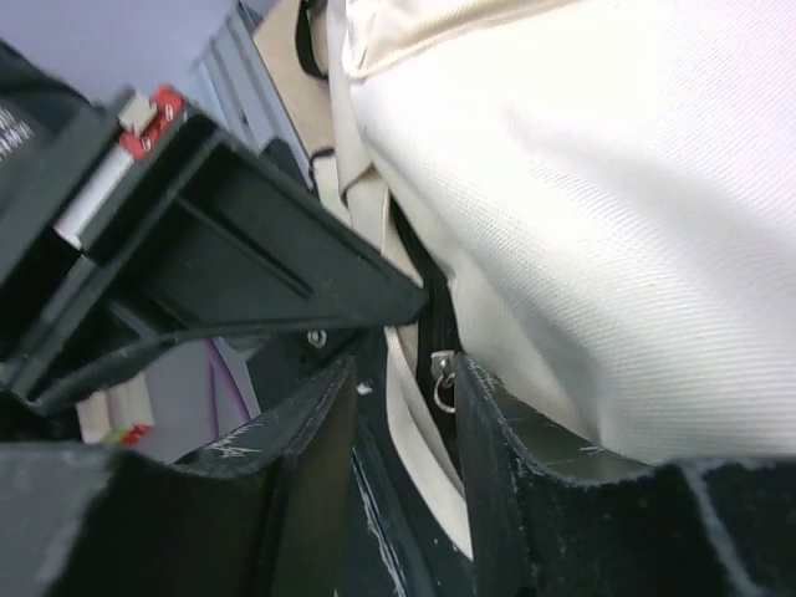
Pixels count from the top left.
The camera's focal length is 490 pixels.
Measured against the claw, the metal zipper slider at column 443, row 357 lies right.
